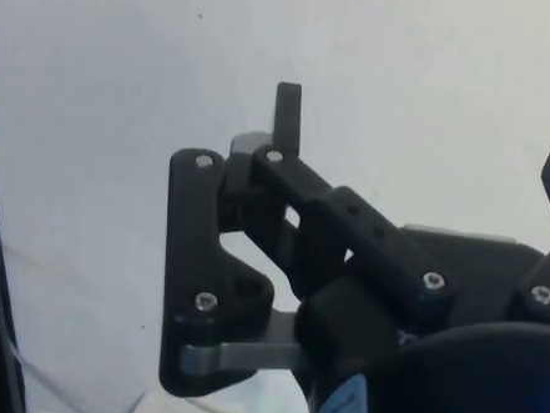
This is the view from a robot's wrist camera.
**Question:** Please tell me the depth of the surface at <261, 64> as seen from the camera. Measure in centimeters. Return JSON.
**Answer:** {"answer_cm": 53.3}

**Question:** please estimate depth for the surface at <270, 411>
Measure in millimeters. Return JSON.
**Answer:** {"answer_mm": 796}

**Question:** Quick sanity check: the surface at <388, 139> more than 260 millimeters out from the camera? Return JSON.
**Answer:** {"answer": true}

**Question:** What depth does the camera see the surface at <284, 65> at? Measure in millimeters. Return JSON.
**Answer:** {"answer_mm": 532}

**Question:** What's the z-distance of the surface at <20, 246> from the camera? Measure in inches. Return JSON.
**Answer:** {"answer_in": 26.8}

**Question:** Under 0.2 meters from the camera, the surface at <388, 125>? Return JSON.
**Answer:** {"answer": false}

